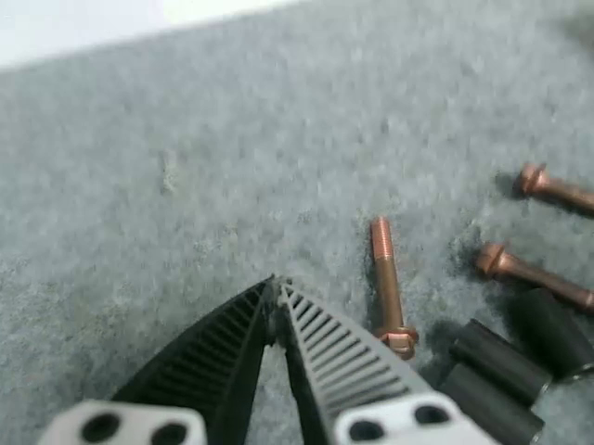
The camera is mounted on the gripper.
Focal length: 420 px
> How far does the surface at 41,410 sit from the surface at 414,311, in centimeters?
About 17.8 centimeters
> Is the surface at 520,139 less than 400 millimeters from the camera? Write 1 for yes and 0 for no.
1
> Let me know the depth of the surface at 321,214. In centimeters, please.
About 23.4 centimeters
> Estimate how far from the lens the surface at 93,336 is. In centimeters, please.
About 21.2 centimeters
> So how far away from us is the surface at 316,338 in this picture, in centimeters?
About 10.1 centimeters
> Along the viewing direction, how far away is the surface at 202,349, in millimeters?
About 98 millimeters
